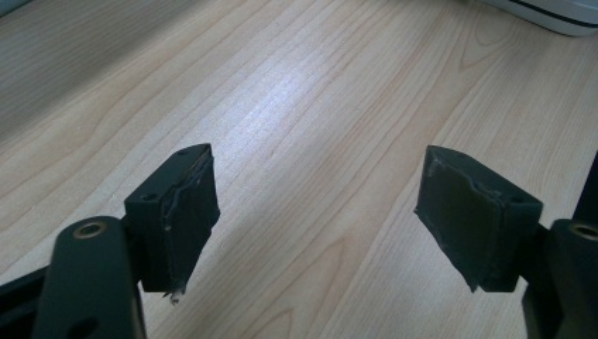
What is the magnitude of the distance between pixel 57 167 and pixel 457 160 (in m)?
0.162

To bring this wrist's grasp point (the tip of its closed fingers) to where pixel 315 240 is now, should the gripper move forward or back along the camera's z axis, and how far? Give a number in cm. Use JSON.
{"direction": "forward", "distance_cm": 3.8}

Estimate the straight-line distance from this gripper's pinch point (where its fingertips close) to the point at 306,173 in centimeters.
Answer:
4.9

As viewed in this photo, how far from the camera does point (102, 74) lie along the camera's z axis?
0.155 m

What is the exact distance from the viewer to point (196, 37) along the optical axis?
171 mm

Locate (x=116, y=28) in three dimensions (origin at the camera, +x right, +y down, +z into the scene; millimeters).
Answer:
(-99, -76, 164)

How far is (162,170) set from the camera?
8.4cm

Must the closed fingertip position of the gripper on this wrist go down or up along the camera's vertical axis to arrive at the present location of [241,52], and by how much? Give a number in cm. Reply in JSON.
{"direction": "up", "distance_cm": 6.1}

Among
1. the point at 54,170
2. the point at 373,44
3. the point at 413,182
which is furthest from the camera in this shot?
the point at 373,44

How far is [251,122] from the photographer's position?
0.160 metres

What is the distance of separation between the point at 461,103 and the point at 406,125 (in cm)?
4.3

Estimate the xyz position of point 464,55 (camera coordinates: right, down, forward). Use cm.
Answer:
(11.0, -7.6, 20.2)

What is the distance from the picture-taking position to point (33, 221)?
128mm

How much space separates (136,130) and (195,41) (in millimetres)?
61

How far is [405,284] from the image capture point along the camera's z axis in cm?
14.6

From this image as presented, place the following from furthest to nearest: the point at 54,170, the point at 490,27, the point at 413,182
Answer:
the point at 490,27
the point at 413,182
the point at 54,170

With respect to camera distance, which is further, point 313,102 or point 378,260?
point 313,102

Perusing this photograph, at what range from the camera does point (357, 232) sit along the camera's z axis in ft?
0.493

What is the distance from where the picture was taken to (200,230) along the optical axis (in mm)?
90

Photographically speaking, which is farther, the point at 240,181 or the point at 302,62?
the point at 302,62

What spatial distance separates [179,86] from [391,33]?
0.135 meters

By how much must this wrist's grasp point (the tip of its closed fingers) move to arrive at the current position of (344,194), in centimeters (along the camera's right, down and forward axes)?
(1.8, 1.7, 4.8)

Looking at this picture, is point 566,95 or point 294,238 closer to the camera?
point 294,238

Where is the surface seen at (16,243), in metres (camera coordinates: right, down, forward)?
(-0.116, 0.030, 0.124)

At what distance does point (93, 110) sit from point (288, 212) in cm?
10.7

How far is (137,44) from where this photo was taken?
0.164 meters

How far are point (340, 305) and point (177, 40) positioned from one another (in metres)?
0.162
